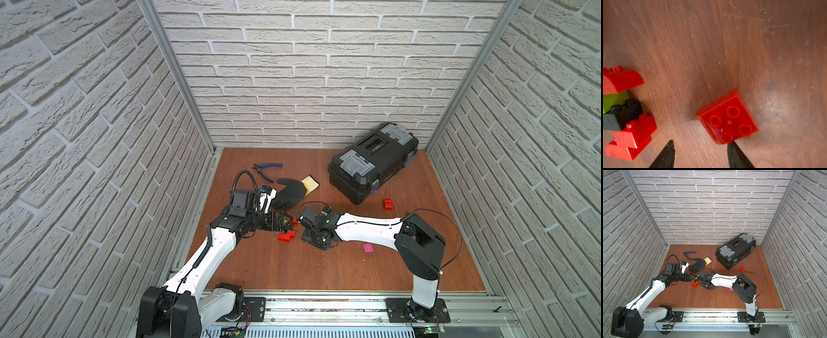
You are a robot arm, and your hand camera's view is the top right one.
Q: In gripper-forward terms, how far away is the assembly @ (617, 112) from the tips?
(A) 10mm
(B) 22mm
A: (B)
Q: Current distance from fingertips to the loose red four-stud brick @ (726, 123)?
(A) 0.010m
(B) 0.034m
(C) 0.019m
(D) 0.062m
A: (B)
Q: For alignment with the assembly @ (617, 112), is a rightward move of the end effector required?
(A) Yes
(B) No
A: (B)
